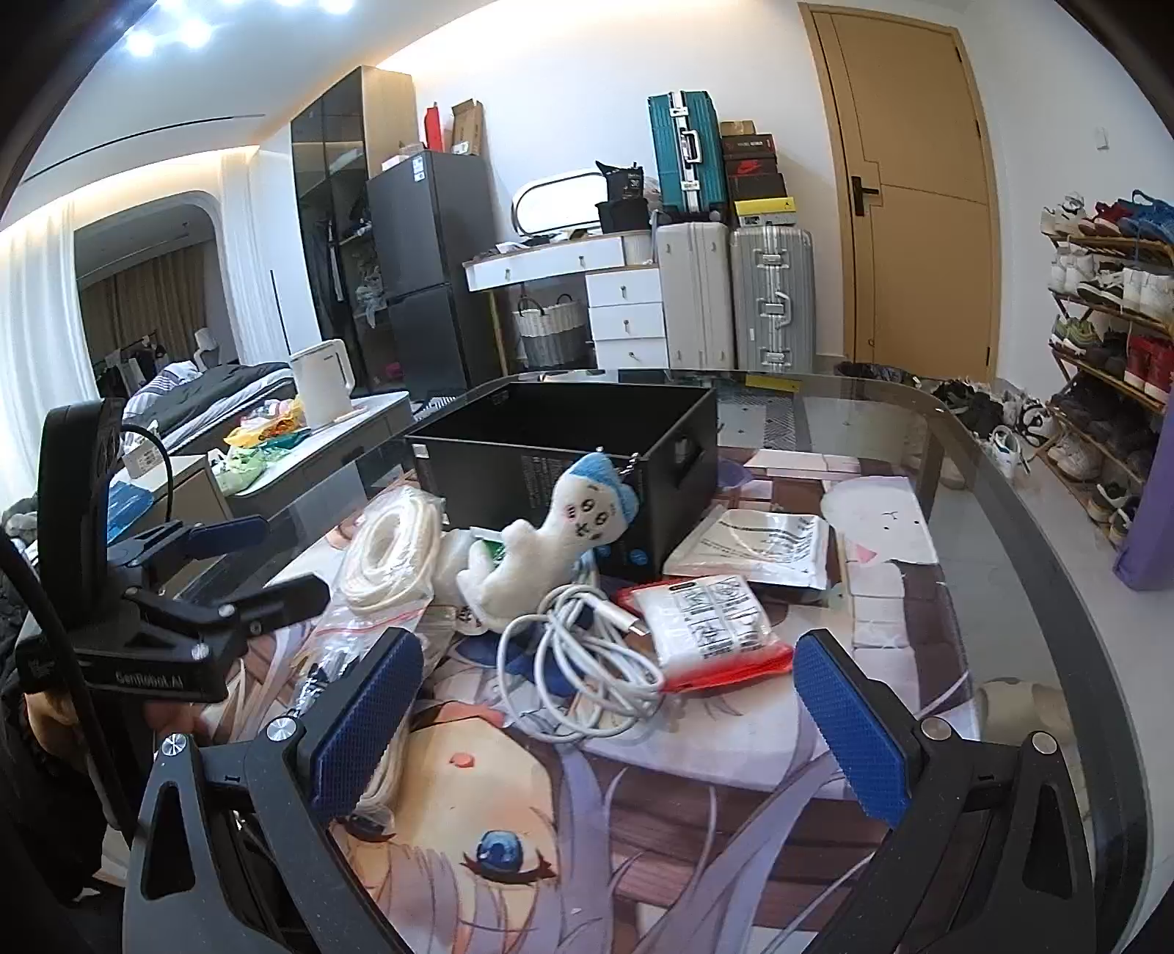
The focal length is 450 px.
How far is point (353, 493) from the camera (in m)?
0.40
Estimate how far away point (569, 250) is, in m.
1.78
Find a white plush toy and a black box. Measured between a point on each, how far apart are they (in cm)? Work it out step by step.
White plush toy: pixel (593, 508), depth ≈ 19.1 cm
Black box: pixel (495, 455), depth ≈ 24.0 cm
Offset in the image plane ≈ 6.3 cm
Depth offset = 24.0 − 19.1 = 4.9 cm
Total distance = √(offset in the image plane² + depth offset²) = √(6.3² + 4.9²) = 8.0 cm
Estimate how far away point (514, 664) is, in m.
0.20
